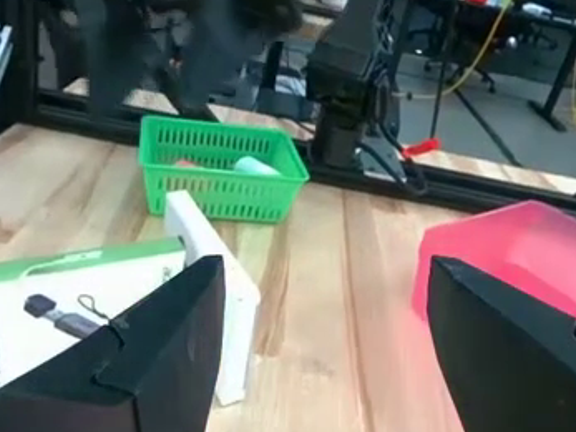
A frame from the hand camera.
Q1. For this image, is the camera closer to the surface at (195,283) or not, when compared with the flat white-and-green box at (73,318)?
Options: Yes | No
A1. Yes

Q2. Okay, how far behind the surface at (485,328) does the surface at (522,57) sit?
Options: 116.9 inches | 168.3 inches | 242.4 inches | 349.1 inches
A2. 168.3 inches

Q3. Camera distance of the upright white box at (238,323)?
Options: 23.5 inches | 11.8 inches
A3. 11.8 inches

Q4. Compute the depth of the surface at (565,166) in camera coordinates.
Options: 214.5 inches | 127.4 inches | 608.0 inches | 361.1 inches
A4. 127.4 inches

